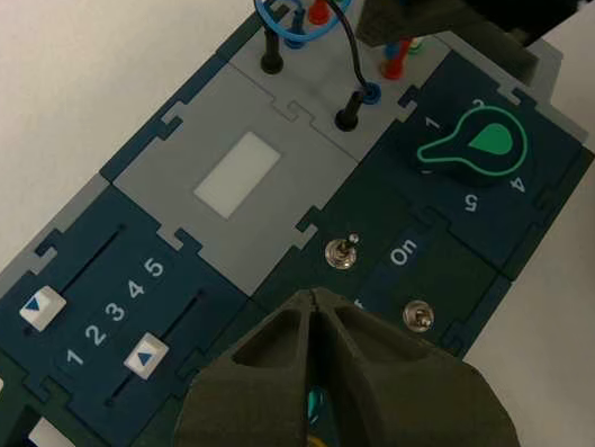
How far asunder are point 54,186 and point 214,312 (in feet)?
0.592

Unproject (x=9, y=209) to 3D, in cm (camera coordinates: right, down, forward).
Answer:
(-20.8, -1.0, 34.4)

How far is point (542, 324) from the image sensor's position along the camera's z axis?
0.930 ft

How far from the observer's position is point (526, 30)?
0.184 m

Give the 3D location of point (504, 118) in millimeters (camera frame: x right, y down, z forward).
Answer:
(116, -59, 276)

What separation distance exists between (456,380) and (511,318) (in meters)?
0.227

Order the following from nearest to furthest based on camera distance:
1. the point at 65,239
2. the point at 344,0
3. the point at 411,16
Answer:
1. the point at 411,16
2. the point at 65,239
3. the point at 344,0

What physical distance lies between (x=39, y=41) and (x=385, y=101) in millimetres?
278

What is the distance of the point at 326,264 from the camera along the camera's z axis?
26.9 centimetres

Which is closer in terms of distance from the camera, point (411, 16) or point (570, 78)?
point (411, 16)

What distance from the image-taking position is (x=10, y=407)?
236 millimetres

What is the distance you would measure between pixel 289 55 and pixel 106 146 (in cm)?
16.0

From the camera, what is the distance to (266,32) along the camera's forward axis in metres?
0.282

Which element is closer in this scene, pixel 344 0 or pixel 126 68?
pixel 344 0

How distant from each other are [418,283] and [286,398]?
8.13 inches

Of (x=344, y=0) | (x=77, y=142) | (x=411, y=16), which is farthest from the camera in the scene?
(x=77, y=142)

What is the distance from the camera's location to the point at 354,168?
0.283m

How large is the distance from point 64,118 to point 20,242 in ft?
0.323

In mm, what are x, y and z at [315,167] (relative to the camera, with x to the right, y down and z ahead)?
(10, -32, 281)

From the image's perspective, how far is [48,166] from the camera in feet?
1.163

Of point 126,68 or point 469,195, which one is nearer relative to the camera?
point 469,195

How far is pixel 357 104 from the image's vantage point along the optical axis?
0.280 m

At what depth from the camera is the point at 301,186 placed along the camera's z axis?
10.93 inches
